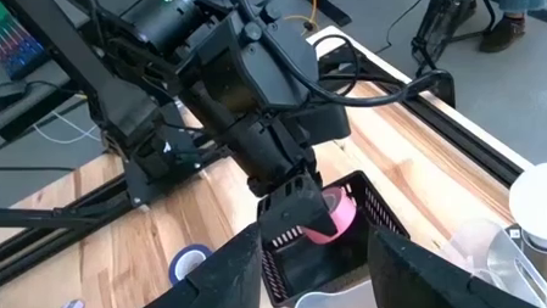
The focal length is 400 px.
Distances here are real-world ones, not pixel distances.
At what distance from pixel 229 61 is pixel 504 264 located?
1.031ft

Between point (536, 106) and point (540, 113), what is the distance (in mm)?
41

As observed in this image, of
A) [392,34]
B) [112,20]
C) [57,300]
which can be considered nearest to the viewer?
[112,20]

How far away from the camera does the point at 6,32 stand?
1.18 metres

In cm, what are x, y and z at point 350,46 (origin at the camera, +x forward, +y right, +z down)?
(68.0, 13.1, -18.2)

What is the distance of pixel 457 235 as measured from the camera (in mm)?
427

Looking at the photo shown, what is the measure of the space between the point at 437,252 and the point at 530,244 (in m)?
0.12

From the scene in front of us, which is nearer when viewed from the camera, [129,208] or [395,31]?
[129,208]

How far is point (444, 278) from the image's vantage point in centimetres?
7.3

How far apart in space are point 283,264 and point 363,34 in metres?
1.96

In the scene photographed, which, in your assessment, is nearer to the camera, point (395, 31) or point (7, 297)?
point (7, 297)

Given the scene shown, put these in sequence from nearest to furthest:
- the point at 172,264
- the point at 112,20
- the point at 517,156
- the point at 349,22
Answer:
1. the point at 112,20
2. the point at 517,156
3. the point at 172,264
4. the point at 349,22

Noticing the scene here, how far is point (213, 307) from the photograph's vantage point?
0.06 meters

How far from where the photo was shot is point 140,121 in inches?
21.82

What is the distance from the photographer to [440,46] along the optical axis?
1.59 m

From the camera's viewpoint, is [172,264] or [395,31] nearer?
[172,264]

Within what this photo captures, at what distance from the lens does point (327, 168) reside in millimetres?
557

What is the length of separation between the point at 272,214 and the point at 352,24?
2187mm

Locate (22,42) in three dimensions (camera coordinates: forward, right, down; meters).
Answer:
(1.082, -0.669, -0.298)

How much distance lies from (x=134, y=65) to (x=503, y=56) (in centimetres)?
188.6

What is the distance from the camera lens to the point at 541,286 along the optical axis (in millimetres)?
288

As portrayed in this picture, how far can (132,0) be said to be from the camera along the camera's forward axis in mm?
304

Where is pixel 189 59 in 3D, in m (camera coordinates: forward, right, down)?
(0.290, -0.060, -0.068)
